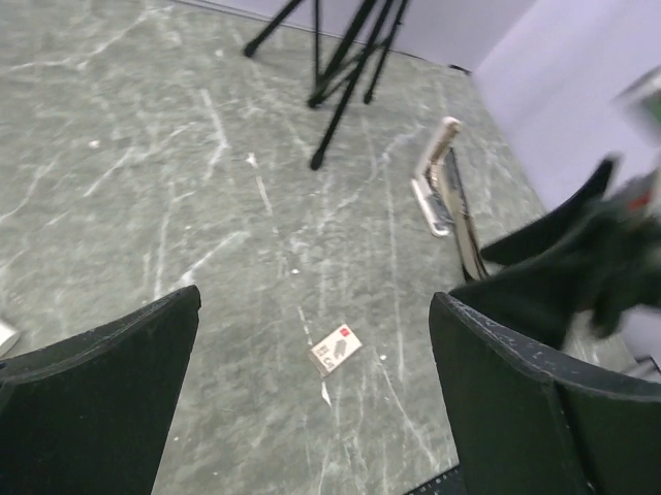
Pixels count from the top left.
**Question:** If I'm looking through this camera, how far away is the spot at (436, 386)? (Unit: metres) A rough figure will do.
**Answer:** 0.48 metres

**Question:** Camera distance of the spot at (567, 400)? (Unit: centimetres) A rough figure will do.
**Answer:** 6 centimetres

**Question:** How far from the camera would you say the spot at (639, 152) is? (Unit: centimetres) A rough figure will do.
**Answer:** 70 centimetres

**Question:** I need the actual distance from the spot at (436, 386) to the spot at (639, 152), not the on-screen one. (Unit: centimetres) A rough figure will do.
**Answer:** 58 centimetres

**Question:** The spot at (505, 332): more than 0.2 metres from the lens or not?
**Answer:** no

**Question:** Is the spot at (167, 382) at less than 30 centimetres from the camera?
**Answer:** yes

